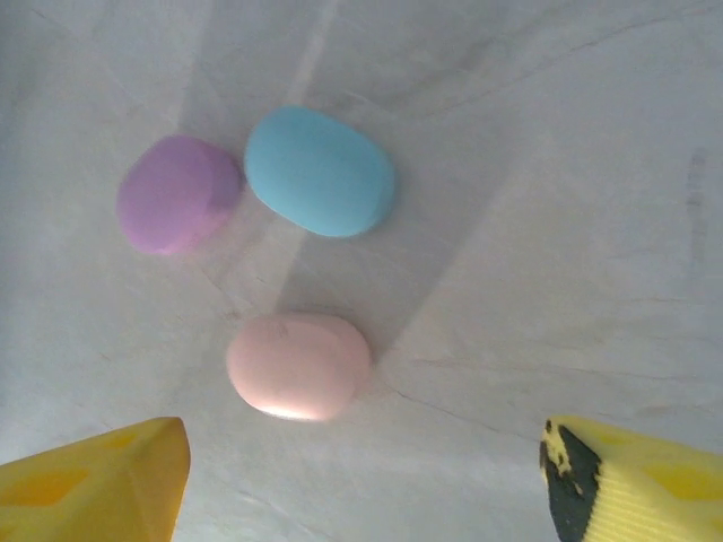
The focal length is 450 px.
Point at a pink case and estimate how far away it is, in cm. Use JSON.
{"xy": [299, 364], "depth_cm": 17.3}
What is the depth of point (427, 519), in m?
0.188
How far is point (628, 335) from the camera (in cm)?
15.2
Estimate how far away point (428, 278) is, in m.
0.177
